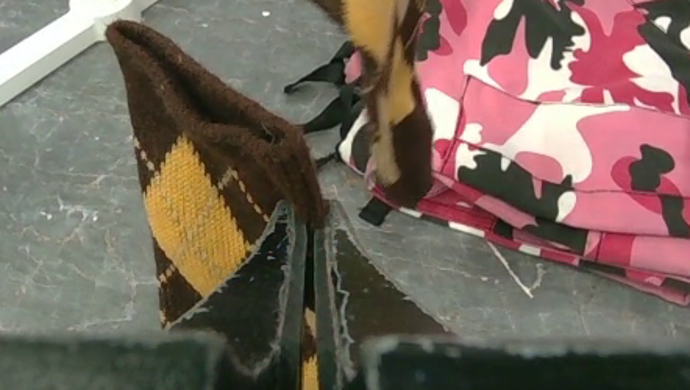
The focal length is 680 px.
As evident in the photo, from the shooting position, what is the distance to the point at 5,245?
426 millimetres

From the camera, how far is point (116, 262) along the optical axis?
416 mm

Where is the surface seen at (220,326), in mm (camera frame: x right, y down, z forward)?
(-15, 15, 81)

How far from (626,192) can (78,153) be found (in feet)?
1.199

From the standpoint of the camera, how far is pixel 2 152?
48.1 cm

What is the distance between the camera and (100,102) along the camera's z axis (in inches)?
20.31

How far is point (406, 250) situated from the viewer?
41.8 cm

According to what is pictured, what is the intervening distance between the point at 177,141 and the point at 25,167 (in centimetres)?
36.6

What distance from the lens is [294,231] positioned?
4.74 inches

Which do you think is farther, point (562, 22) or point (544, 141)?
point (562, 22)

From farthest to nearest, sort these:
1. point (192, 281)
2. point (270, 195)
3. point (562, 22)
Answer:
1. point (562, 22)
2. point (192, 281)
3. point (270, 195)

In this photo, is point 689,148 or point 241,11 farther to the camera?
point 241,11

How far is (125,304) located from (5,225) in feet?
0.366

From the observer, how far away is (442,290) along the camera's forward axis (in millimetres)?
399

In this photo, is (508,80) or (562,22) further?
(562,22)

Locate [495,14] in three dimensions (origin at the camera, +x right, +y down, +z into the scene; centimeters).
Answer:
(11.3, -13.6, 50.1)

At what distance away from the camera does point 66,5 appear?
0.612 m

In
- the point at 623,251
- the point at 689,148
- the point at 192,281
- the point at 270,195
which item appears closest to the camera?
the point at 270,195

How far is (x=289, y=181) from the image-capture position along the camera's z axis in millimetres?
128

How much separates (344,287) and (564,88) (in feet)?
1.361

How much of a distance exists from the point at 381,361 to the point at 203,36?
56.8 cm

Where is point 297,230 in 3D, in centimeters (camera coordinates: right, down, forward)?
(-0.9, 0.6, 12.1)

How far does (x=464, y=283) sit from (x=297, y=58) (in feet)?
0.800
